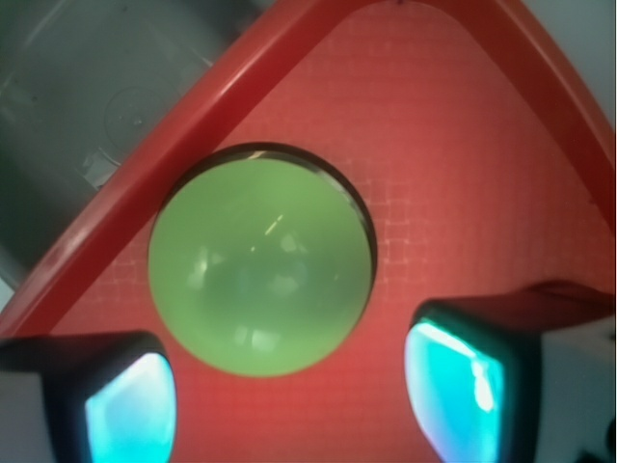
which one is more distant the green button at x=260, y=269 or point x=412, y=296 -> Point x=412, y=296, I'd say.
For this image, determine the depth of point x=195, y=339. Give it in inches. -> Looks like 3.9 inches.
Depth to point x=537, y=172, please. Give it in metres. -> I'd say 0.130 metres.
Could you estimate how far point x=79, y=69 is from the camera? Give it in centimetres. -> I'd estimate 17.6 centimetres.
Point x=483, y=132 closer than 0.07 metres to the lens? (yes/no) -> No
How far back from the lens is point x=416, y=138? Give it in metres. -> Close to 0.127 metres.
